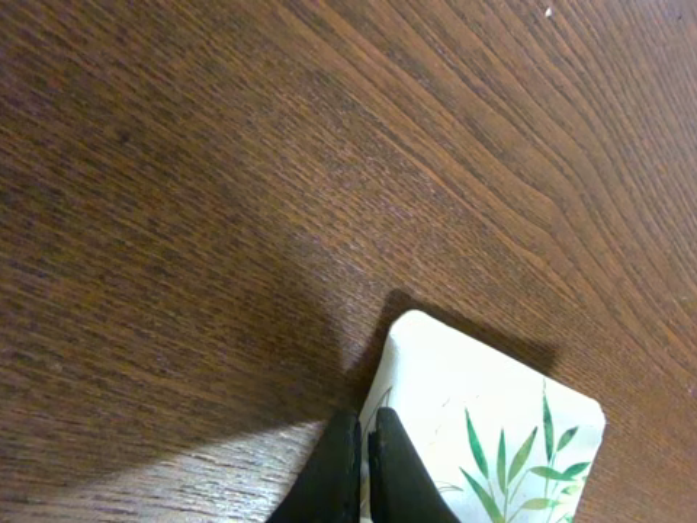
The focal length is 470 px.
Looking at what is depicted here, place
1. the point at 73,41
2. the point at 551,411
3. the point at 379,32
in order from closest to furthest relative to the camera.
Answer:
1. the point at 73,41
2. the point at 379,32
3. the point at 551,411

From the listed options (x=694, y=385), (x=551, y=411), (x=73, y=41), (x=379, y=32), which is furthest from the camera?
(x=694, y=385)

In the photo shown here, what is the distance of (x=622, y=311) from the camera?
158 mm

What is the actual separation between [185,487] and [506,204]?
98 millimetres

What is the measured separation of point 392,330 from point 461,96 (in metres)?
0.056

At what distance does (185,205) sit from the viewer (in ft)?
0.270

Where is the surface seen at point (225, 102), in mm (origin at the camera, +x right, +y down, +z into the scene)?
(-21, -28, 83)

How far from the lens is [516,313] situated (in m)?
0.130

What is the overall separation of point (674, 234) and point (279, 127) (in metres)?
0.155

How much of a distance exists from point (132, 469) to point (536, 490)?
110mm

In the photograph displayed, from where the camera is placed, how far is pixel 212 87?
8.1 centimetres

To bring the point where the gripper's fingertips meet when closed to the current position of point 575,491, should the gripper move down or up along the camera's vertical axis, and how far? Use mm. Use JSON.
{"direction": "down", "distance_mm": 39}

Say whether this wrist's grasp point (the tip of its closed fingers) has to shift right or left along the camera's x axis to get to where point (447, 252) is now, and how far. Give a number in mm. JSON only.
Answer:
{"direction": "right", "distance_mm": 22}

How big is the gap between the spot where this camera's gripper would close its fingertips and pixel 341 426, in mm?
13

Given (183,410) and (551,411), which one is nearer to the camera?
(183,410)

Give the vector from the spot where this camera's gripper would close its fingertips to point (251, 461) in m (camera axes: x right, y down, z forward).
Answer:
(-0.022, 0.007, 0.002)

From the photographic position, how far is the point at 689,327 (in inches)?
7.29

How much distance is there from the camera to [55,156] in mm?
72

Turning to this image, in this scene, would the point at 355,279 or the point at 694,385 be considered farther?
the point at 694,385

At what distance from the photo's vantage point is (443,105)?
0.347 ft

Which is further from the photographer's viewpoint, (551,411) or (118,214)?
(551,411)

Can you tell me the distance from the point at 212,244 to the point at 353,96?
0.040 meters

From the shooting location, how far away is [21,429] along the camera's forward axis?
76 millimetres

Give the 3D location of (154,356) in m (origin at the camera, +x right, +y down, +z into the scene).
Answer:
(-0.034, 0.017, 0.084)

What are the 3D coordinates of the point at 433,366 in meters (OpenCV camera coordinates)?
(0.020, 0.025, 0.111)

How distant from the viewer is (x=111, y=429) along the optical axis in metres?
0.082
